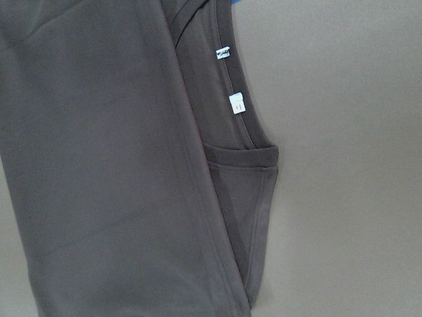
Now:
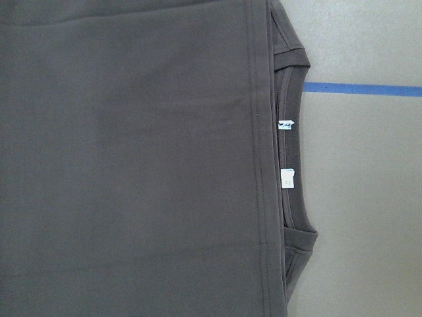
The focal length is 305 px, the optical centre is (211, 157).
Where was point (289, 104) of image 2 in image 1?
[224, 31]
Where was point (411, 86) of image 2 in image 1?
out of view
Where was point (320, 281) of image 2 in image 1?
[292, 192]
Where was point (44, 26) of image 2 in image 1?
[20, 43]
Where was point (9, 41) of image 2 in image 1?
[0, 65]
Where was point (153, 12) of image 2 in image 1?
out of view
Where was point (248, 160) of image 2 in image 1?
[198, 97]
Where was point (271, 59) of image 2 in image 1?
out of view
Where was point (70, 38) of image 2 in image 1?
[39, 45]
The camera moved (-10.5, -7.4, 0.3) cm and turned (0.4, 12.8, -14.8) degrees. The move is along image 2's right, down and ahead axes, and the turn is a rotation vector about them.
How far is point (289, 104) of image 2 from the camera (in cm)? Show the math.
In image 1: (224, 31)
Lens distortion: small
Corrected for the turn = (224, 31) rotated by (-0.4, -12.8, 14.8) degrees = (188, 32)
Parallax in x = 188 - 289 = -101 px
Pixels from centre = 188 - 211 = -23 px
Depth = (focal length · move right - pixels from centre · move ahead) / parallax = (305 · (-10.5) - (-23) · 0.3) / (-101) = (-3202.5 - (-6.9)) / (-101) = -3195.6 / (-101) = 31.6 cm
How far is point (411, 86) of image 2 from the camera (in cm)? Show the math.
In image 1: out of view, so can't triangulate
Depth by eye ≈ 30.0 cm
